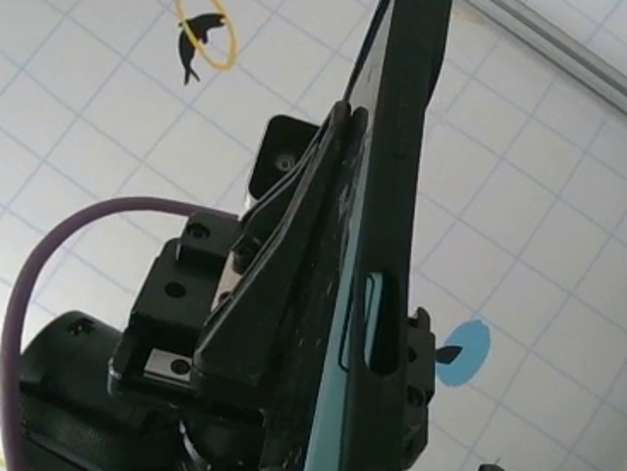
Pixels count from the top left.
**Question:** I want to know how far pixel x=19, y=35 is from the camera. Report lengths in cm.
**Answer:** Its depth is about 81.3 cm.

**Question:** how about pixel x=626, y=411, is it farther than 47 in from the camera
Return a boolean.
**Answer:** false

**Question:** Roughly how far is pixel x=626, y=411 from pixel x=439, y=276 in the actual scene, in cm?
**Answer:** 27.1 cm

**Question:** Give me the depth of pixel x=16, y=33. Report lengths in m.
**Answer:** 0.813 m or so.

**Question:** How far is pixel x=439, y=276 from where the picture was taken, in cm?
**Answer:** About 77.5 cm from the camera.

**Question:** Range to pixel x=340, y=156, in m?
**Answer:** It's roughly 0.171 m from the lens.

